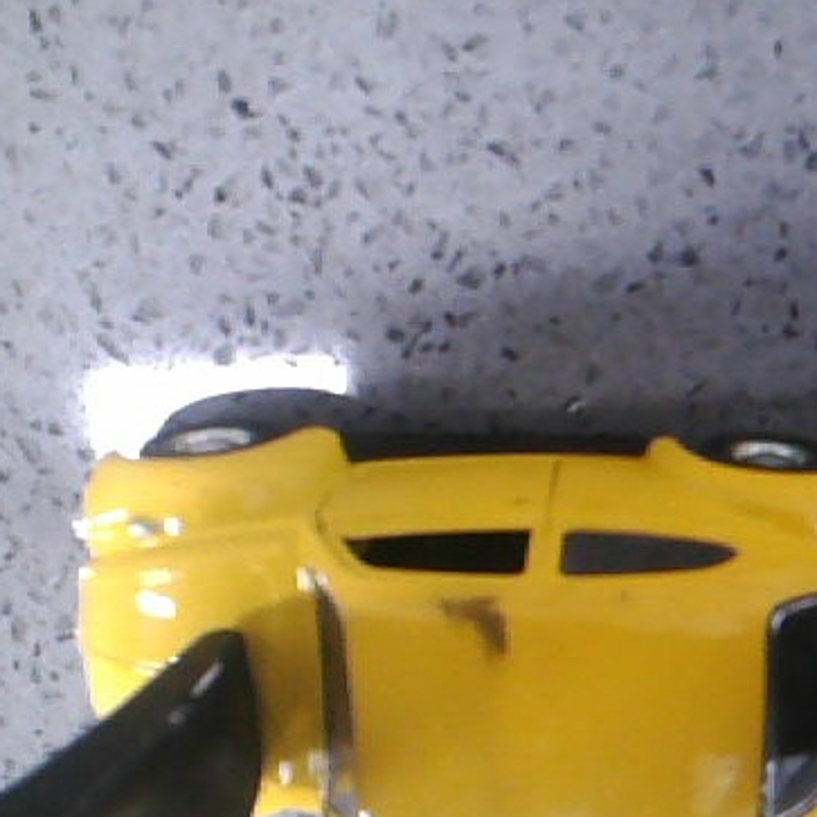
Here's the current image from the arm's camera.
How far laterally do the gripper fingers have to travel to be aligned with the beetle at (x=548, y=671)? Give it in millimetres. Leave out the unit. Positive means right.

-4

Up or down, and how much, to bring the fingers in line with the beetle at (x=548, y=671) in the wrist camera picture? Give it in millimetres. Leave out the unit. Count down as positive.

-7

